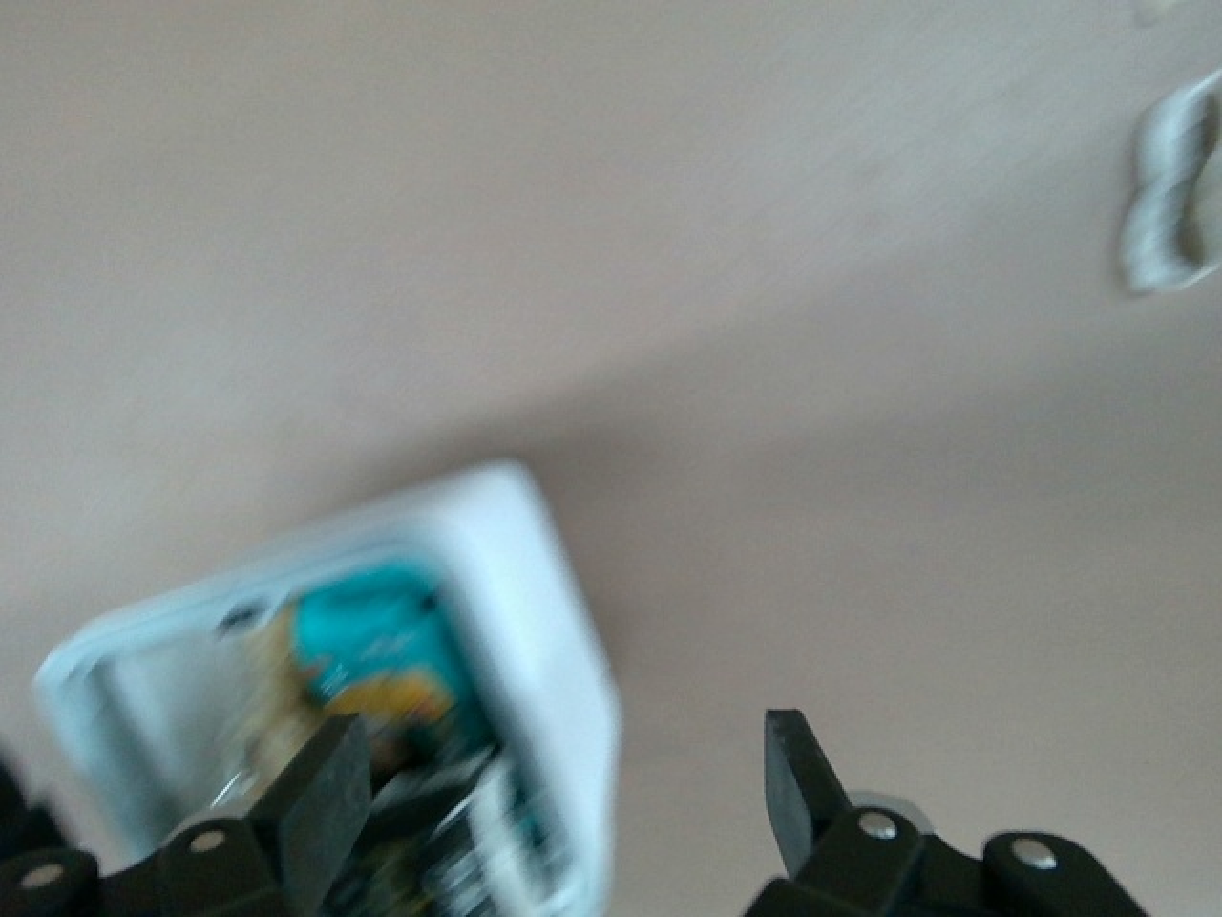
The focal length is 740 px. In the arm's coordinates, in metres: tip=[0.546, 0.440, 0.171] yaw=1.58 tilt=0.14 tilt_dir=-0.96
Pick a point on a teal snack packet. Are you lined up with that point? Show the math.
Teal snack packet: pixel (375, 648)
Going straight down, the gripper lands at: (631, 520)
Gap right in the image ≈ -0.071 m
Gap up in the image ≈ -0.011 m
Image right, in the arm's axes = (cos(yaw), sin(yaw)) = (cos(1.58), sin(1.58)) = (-0.009, 1.000)
Image up, in the arm's axes = (-sin(yaw), cos(yaw)) = (-1.000, -0.009)
Move = gap right · image right + gap up · image up = -0.071 · (-0.009, 1.000) + (-0.011) · (-1.000, -0.009) = (0.012, -0.071) m
Goal = tip + move = (0.546, 0.440) + (0.012, -0.071) = (0.558, 0.369) m
Distance to move = √(0.012² + (-0.071)²) = 0.072 m
Lined up (within 0.02 m)? 0.072 ≥ 0.02, so no
